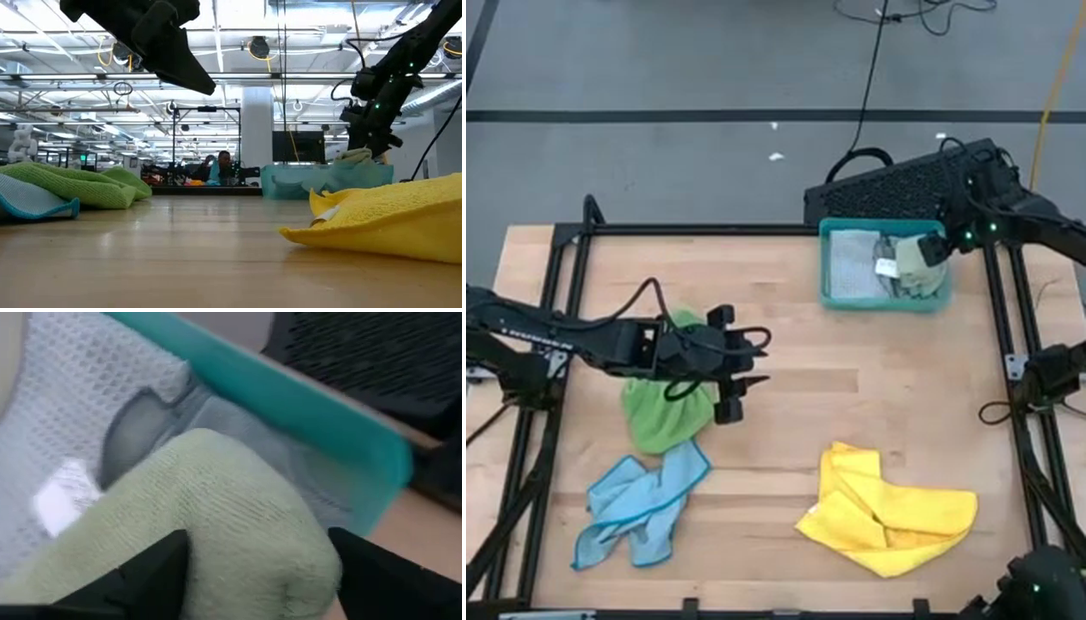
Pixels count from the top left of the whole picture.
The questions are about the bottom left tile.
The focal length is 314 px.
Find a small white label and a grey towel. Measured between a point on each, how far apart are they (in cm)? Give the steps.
Small white label: at (66, 495), depth ≈ 18.4 cm
Grey towel: at (71, 418), depth ≈ 19.6 cm
Offset across the image ≈ 4.8 cm
Depth offset = 19.6 − 18.4 = 1.2 cm
Total distance = √(offset across the image² + depth offset²) = √(4.8² + 1.2²) = 4.9 cm
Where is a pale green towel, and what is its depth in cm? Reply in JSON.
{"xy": [234, 544], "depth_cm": 9.7}
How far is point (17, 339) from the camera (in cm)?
19.7
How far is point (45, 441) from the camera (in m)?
0.20
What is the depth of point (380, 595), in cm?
7.3
